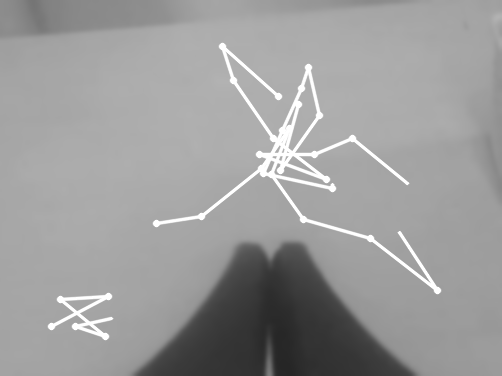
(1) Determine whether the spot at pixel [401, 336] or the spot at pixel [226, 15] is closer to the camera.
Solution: The spot at pixel [401, 336]
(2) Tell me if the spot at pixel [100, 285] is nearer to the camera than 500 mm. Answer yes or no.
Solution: Yes
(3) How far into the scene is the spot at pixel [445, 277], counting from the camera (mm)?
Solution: 364 mm
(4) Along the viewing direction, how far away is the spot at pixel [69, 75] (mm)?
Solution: 591 mm
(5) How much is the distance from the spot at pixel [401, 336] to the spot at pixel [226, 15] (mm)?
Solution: 516 mm
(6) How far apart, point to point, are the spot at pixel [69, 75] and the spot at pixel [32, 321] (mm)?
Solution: 288 mm
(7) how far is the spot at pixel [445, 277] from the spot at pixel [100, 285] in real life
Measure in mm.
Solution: 194 mm
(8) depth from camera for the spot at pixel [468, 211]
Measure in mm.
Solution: 405 mm
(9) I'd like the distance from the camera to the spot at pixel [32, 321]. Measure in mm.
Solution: 365 mm
